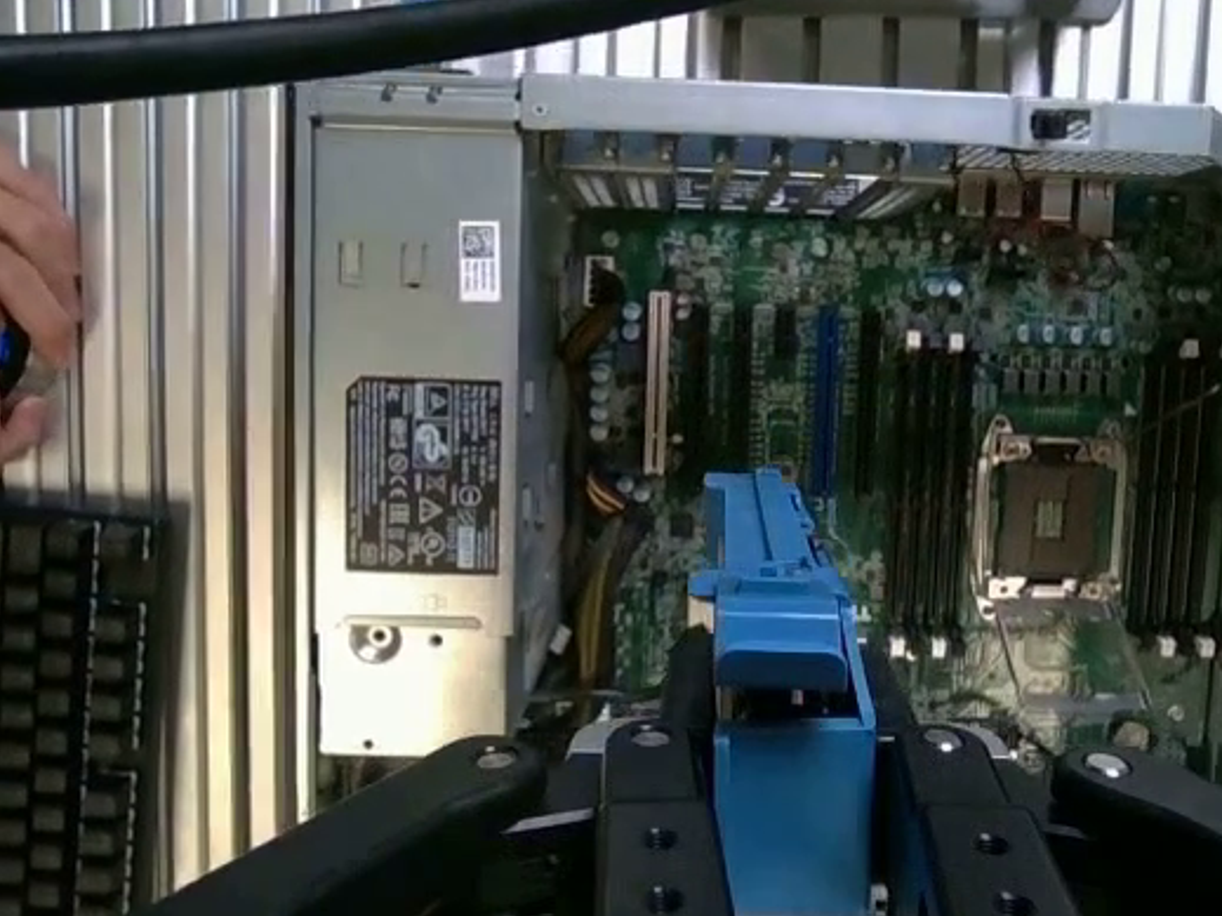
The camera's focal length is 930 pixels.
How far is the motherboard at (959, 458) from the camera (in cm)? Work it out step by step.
Real size ≈ 31.6 cm
Opposite edges: (585, 441), (1216, 471)
Size in the image = √((1216 − 585)² + (471 − 441)²) = 632 px
Distance = focal length × real size ÷ size in the image = 930 × 31.6 ÷ 632 = 46.5 cm
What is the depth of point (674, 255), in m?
0.45
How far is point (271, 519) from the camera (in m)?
0.47
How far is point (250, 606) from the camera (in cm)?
47.5
